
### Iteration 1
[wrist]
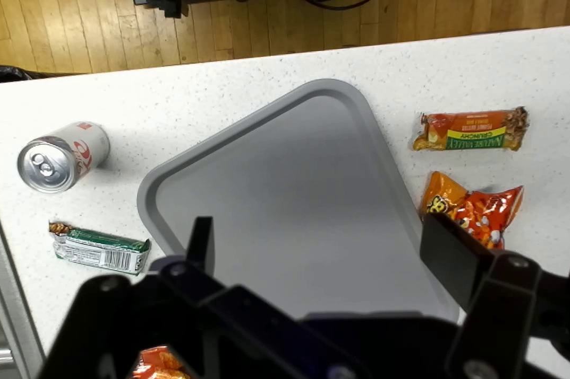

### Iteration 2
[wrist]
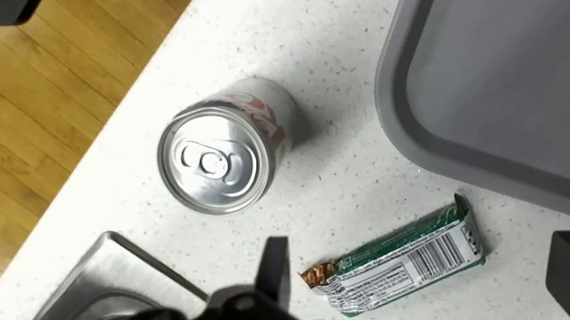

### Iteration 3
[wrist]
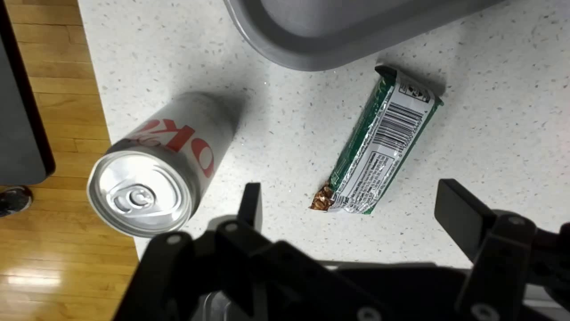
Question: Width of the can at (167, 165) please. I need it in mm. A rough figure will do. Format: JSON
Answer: {"estimate_mm": 51}

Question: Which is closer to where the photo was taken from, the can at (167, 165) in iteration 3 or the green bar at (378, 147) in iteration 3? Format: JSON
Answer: {"estimate": "can"}

